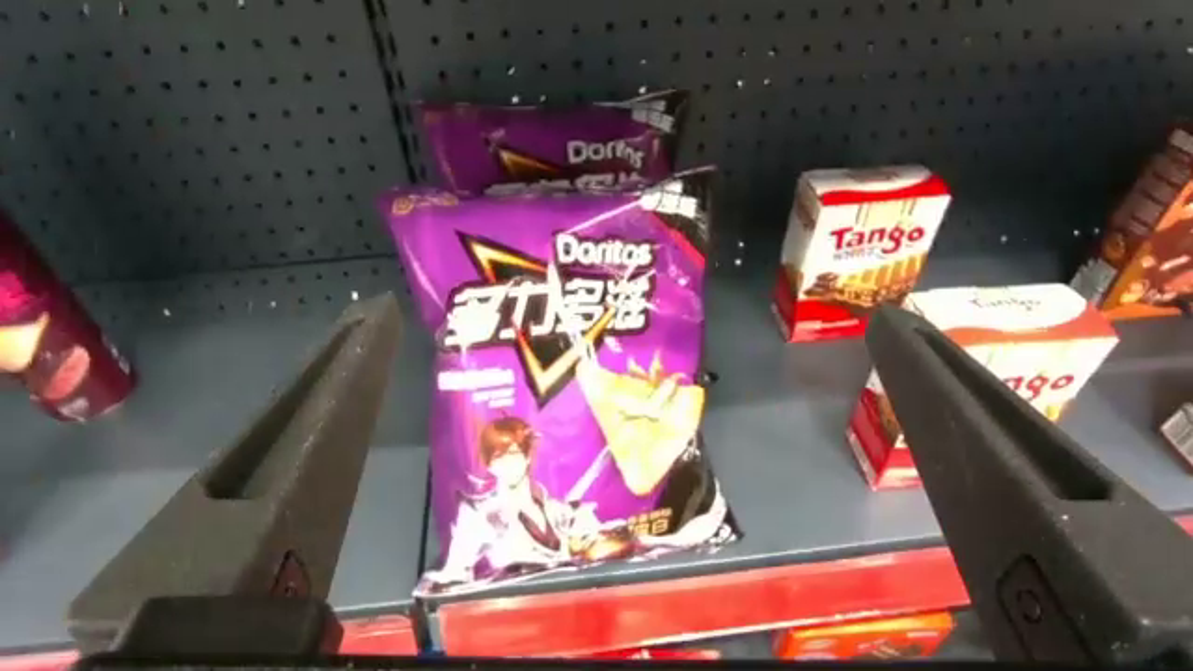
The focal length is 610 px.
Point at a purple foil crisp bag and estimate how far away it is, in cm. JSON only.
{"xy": [556, 276], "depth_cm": 33.4}
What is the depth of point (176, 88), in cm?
43.8
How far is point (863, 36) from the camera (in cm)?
45.4
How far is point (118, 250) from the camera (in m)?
0.52
